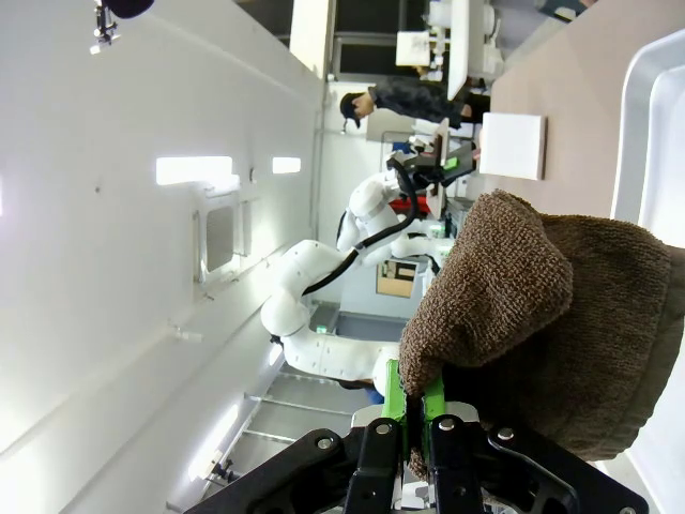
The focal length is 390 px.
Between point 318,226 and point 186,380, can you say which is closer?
point 186,380

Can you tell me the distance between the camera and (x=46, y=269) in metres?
1.452

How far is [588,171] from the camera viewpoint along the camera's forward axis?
39.1cm

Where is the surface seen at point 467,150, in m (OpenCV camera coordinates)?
(0.316, -0.286, 0.881)

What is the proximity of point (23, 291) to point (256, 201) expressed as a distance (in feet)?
9.134

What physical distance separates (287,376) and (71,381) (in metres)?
3.283

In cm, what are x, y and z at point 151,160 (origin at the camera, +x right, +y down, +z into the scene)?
(-114.8, -67.4, 218.1)

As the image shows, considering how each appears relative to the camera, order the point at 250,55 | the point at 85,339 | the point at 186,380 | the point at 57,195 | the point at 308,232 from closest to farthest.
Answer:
1. the point at 57,195
2. the point at 85,339
3. the point at 186,380
4. the point at 250,55
5. the point at 308,232

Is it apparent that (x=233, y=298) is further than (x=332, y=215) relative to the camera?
No

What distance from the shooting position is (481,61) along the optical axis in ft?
4.907

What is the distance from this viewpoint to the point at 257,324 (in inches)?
166.34

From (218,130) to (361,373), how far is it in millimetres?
2640

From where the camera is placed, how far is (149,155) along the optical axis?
7.063 feet

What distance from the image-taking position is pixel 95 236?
178.0 centimetres

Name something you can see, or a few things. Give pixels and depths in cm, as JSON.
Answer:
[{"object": "cloth", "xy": [535, 311], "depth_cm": 10.0}]

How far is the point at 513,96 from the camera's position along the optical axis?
0.716 meters

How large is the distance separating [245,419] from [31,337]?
9.219 feet

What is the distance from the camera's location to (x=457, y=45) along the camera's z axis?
162.6 centimetres
